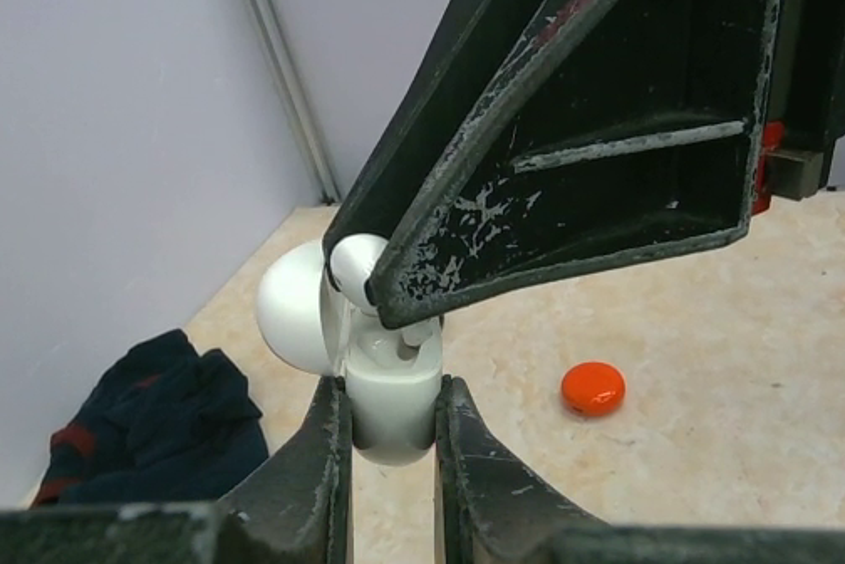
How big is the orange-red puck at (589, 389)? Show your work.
Actual size ≈ 4.6 cm
Endpoints: (562, 389), (624, 389)
Size in the image = 624 - 562 = 62 px
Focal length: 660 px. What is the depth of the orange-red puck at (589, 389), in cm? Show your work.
Distance from the camera = focal length * actual size / size in the image = 660 * 4.6 / 62 = 49.0 cm
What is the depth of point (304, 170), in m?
0.98
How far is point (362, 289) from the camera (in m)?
0.12
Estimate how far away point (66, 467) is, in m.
0.57
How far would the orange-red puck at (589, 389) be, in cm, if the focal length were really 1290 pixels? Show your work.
Distance from the camera = focal length * actual size / size in the image = 1290 * 4.6 / 62 = 95.7 cm
